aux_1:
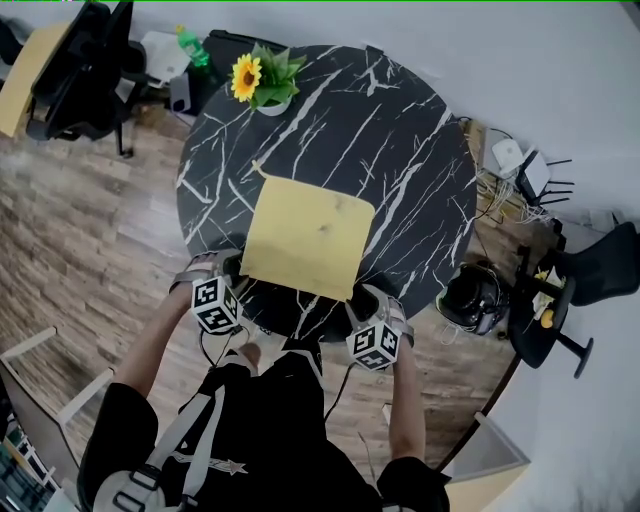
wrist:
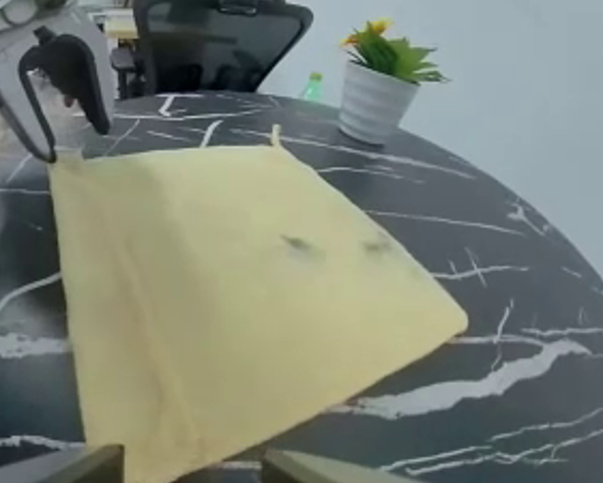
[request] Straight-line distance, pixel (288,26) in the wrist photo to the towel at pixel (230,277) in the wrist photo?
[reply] 974 mm
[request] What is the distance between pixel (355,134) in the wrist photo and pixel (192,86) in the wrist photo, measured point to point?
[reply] 821 mm
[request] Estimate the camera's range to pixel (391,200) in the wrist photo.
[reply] 350 mm
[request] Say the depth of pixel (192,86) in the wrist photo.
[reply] 1057 mm
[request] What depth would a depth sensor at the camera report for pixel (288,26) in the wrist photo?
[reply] 913 mm
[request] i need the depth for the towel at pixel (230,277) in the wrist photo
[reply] 195 mm
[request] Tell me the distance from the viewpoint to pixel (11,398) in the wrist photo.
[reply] 92 mm
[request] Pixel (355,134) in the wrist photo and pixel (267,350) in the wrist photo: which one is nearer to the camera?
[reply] pixel (267,350) in the wrist photo
